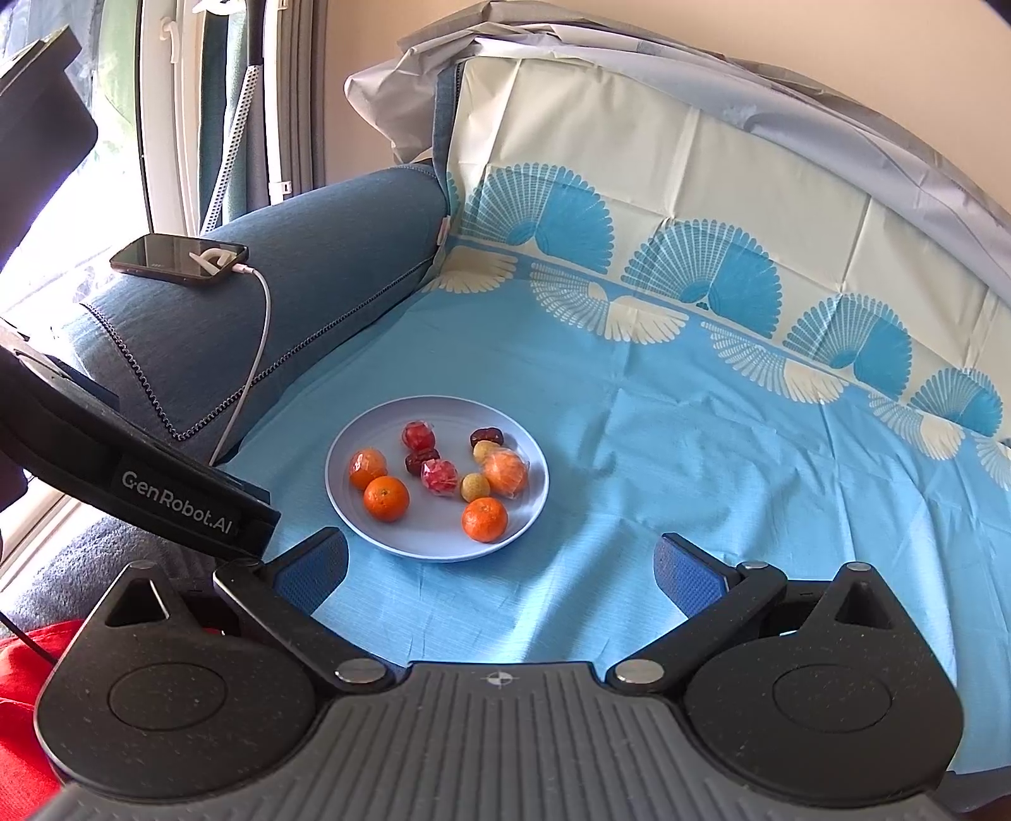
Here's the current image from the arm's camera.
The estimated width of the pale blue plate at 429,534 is 196 millimeters.
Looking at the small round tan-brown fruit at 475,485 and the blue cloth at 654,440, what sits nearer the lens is the small round tan-brown fruit.
